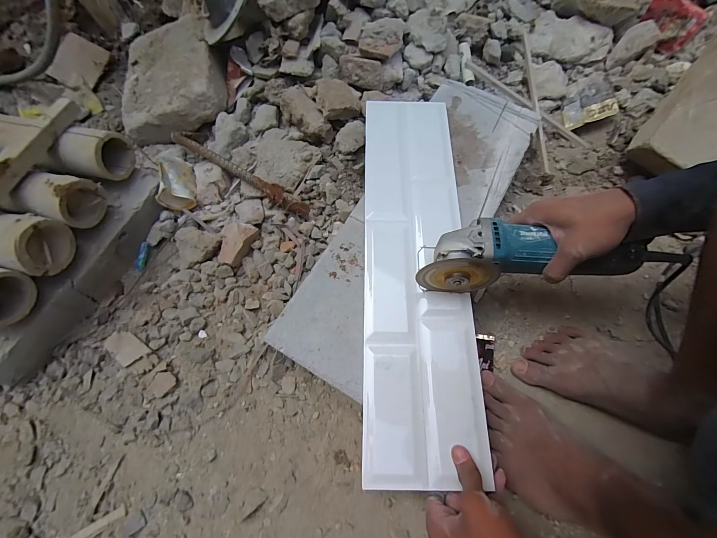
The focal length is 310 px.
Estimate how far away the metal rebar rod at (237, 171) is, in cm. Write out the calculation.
Edge pixels: (174, 132), (308, 213)
Real span ≈ 28.5 cm
Span in pixels = √((308 - 174)² + (213 - 132)²) = 157 px
Distance from the camera = focal length × real span / span in pixels = 310 × 28.5 / 157 = 56.3 cm
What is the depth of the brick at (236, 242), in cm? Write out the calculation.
Edge pixels: (244, 223), (224, 264)
Real span ≈ 7.7 cm
Span in pixels = √((244 - 224)² + (264 - 223)²) = 46 px
Distance from the camera = focal length × real span / span in pixels = 310 × 7.7 / 46 = 51.9 cm
